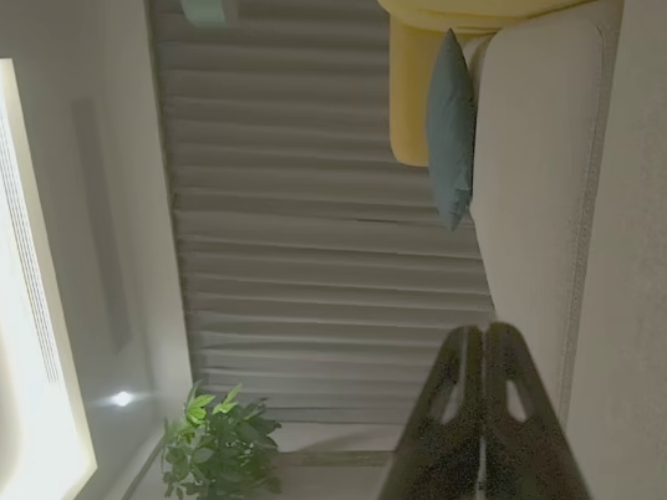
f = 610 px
Of the spot at pixel 20,60 and the spot at pixel 383,419, the lower depth value goes to the spot at pixel 20,60.
Of the spot at pixel 223,54 and the spot at pixel 285,414, the camera is closer to the spot at pixel 223,54.
The spot at pixel 40,36 is at a depth of 3.44m.
From where the picture was taken, the spot at pixel 372,47 is about 3.72m away.
The image puts the spot at pixel 352,103 at a depth of 3.85m.
